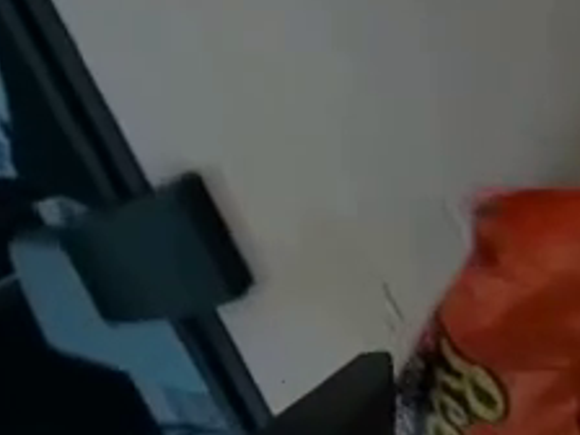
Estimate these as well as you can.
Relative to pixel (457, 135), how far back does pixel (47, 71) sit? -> Measured from the camera, pixel (47, 71) sits behind pixel (457, 135) by 7.0 cm.
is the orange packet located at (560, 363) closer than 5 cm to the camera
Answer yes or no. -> No
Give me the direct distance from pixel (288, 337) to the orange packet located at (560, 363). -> The real-world distance between pixel (288, 337) and the orange packet located at (560, 363) is approximately 8.3 cm.
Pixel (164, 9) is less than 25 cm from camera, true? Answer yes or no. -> Yes
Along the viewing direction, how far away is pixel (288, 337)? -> Looking through the camera, pixel (288, 337) is about 16.6 cm away.
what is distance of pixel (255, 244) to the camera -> The estimated depth of pixel (255, 244) from the camera is 16.0 cm.
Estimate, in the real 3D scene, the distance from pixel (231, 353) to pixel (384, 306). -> The distance separating pixel (231, 353) and pixel (384, 306) is roughly 5.4 cm.
